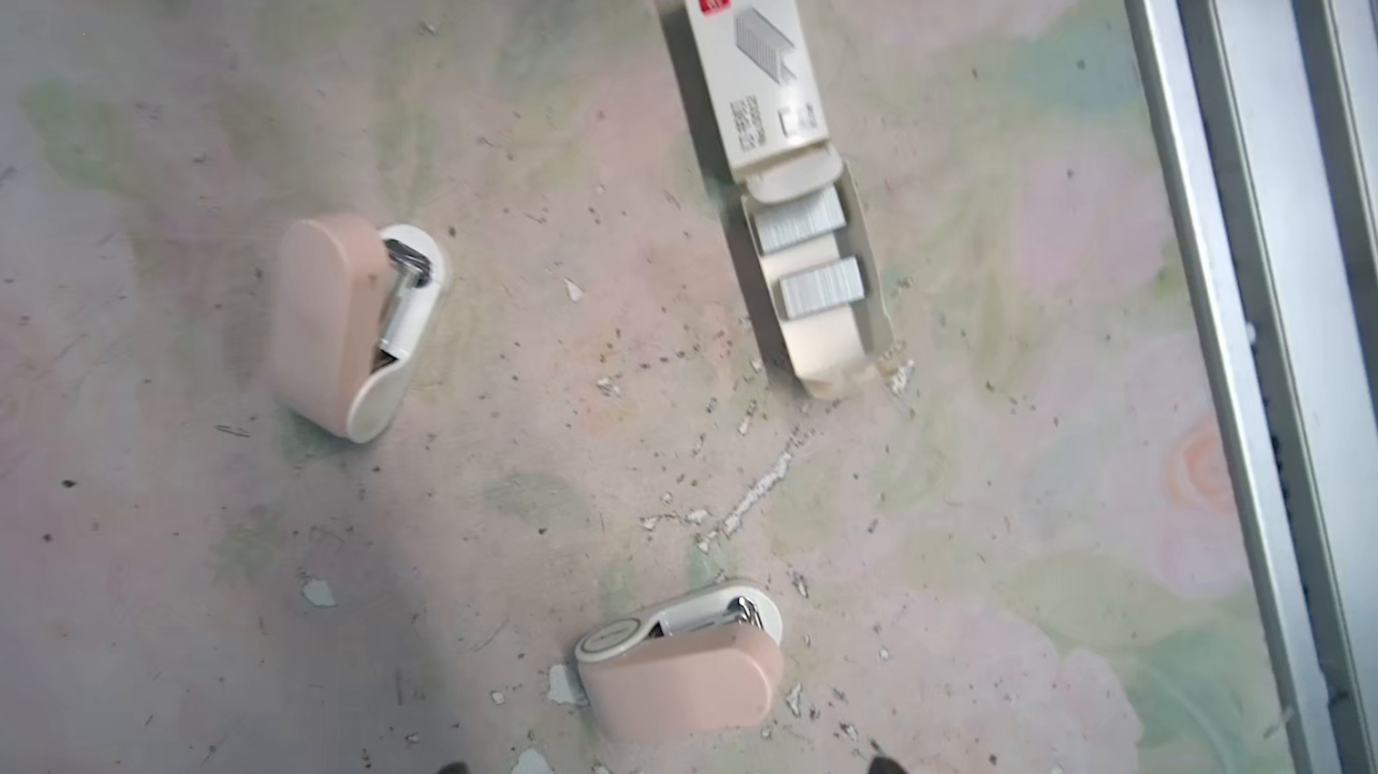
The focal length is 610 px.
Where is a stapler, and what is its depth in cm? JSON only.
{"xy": [363, 281], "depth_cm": 16.5}
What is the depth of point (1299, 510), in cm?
19.6
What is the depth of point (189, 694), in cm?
22.6
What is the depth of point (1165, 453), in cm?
19.7
